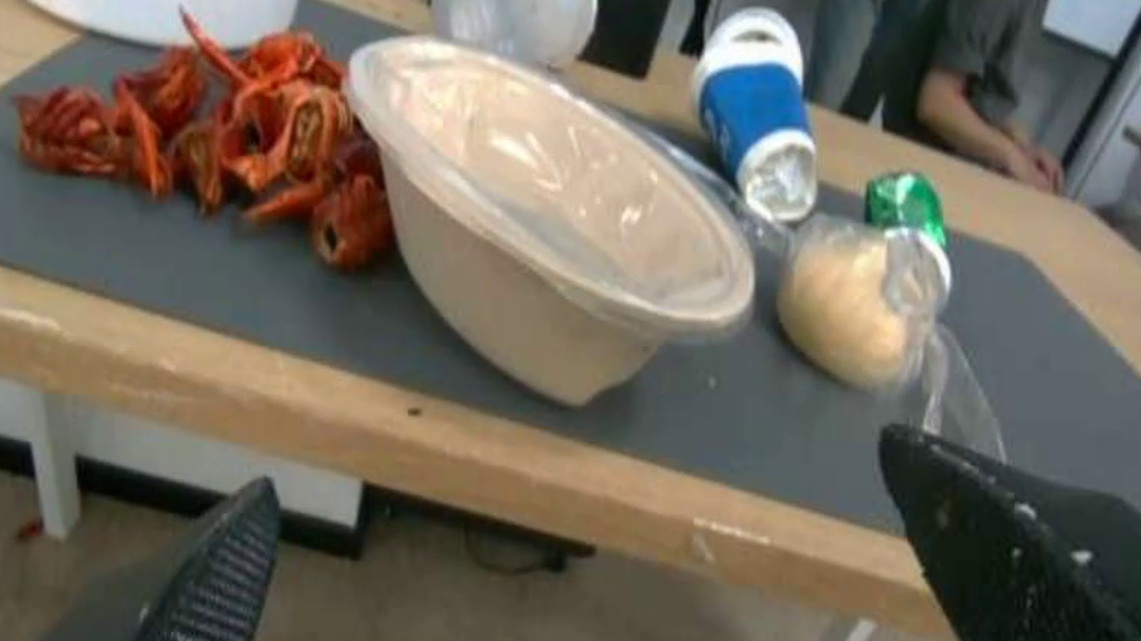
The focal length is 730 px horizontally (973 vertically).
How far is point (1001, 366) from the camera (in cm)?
48.1
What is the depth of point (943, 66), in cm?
182.3
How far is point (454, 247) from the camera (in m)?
0.289
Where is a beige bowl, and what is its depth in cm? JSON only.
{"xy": [591, 229], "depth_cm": 35.3}
